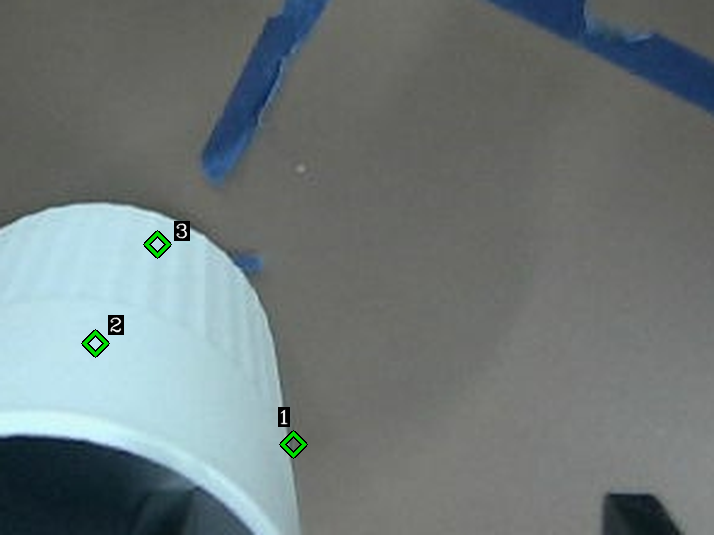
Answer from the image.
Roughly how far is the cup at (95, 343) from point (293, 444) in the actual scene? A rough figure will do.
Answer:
Approx. 98 millimeters.
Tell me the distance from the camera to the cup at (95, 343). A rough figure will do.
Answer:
Approx. 177 millimeters.
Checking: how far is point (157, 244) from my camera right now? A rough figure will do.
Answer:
Approx. 224 millimeters.
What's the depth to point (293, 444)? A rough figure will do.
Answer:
Approx. 267 millimeters.
